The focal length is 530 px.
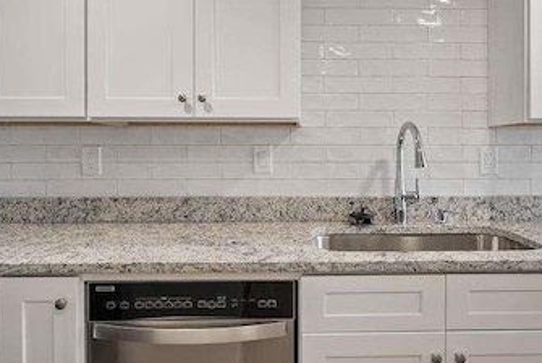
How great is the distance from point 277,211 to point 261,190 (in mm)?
118

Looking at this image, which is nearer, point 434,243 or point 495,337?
point 495,337

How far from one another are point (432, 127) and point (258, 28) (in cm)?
93

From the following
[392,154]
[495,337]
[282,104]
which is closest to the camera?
[495,337]

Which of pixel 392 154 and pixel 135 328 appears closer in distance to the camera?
pixel 135 328

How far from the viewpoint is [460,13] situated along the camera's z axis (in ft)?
7.59

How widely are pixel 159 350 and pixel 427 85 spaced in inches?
61.4

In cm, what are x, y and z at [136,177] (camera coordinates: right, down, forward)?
(-59, -2, 238)

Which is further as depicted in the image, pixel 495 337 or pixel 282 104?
pixel 282 104

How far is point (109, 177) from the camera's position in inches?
93.8

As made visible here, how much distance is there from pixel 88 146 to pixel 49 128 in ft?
0.61

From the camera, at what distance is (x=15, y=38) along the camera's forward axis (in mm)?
2016

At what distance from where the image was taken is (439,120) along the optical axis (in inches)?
92.5

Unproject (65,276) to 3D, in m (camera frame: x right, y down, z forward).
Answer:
(-0.62, 0.28, 1.68)

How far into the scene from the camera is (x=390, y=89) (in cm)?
234

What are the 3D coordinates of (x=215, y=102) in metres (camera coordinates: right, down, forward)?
(-0.21, -0.30, 2.00)

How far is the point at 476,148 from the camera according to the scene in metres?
2.35

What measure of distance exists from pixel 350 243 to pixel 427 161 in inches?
21.2

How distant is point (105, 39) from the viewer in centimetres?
199

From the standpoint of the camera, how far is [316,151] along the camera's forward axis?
93.4 inches

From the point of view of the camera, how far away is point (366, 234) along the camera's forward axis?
214cm

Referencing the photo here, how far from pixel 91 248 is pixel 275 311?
0.66 m

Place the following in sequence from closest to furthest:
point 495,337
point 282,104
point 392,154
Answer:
point 495,337, point 282,104, point 392,154
